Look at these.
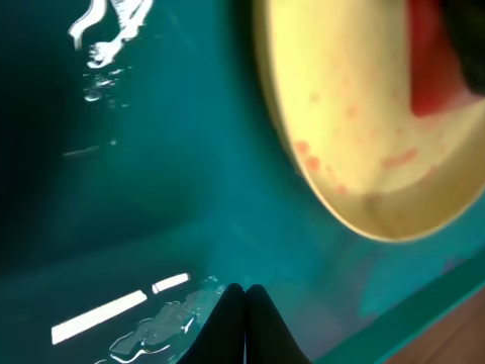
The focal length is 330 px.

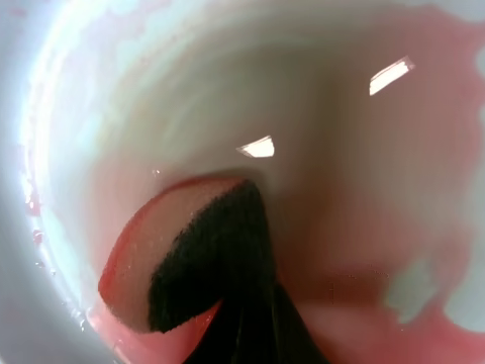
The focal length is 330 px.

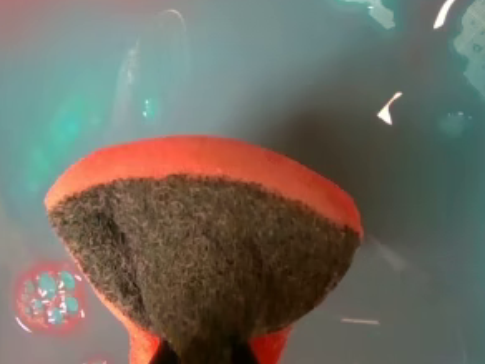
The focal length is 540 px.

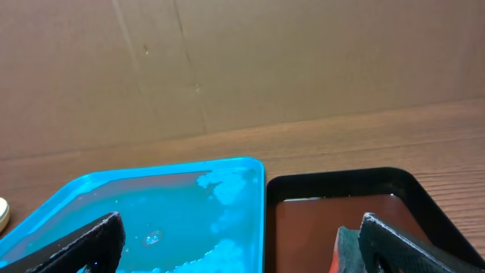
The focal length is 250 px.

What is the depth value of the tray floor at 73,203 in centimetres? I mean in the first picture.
Approximately 9cm.
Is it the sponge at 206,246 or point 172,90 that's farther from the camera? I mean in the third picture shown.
Point 172,90.
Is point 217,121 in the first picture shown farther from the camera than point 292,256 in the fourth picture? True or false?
False.
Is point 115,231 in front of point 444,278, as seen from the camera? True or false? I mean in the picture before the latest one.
True.
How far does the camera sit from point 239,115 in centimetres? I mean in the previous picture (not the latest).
Approximately 17cm.
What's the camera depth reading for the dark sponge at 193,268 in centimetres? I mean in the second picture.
Approximately 11cm.
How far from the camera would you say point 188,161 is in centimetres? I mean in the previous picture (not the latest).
Approximately 9cm.
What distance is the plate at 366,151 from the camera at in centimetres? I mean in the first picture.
Approximately 15cm.
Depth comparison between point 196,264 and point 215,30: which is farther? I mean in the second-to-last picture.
Point 215,30.
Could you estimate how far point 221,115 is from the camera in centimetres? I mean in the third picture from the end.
Approximately 10cm.
